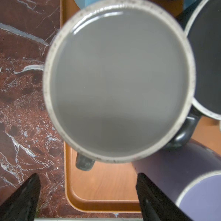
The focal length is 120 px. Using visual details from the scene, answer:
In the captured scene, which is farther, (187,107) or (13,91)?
(13,91)

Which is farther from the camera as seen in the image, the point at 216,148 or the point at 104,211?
the point at 216,148

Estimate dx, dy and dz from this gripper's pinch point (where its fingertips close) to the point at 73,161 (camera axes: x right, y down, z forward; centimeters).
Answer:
(-4.0, 2.3, 9.2)

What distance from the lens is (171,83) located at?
0.07m

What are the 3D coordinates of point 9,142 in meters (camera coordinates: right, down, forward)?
(-0.156, 0.047, 0.166)

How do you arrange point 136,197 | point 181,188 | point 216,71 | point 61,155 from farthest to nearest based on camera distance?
1. point 136,197
2. point 61,155
3. point 181,188
4. point 216,71

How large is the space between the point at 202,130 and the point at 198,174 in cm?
11.4

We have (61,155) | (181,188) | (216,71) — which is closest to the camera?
(216,71)

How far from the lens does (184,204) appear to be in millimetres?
118

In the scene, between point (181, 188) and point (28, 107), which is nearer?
point (181, 188)

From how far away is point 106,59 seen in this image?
63 mm

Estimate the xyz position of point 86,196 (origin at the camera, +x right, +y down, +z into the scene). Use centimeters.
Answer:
(-4.0, 13.3, 20.0)

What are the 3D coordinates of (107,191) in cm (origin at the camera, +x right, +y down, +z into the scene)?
(-0.7, 12.3, 20.5)

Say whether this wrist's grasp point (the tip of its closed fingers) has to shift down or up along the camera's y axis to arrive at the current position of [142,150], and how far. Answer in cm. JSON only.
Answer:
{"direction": "up", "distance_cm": 3.0}

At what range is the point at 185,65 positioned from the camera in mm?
67

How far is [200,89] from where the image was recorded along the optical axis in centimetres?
9.1

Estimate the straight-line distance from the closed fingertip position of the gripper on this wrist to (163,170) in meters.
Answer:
0.09

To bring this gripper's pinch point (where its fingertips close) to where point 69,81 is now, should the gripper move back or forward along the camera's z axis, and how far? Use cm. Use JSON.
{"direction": "back", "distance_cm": 3.2}

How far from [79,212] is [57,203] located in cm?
4.1

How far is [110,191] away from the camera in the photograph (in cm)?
20.6

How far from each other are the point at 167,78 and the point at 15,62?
0.18m

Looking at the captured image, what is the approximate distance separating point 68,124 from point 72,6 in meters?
0.15

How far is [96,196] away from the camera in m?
0.20

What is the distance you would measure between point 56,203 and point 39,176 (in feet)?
0.17

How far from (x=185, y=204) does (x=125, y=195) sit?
11.6 centimetres

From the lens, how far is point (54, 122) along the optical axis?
5.9cm

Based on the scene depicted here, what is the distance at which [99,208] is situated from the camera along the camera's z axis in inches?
7.89
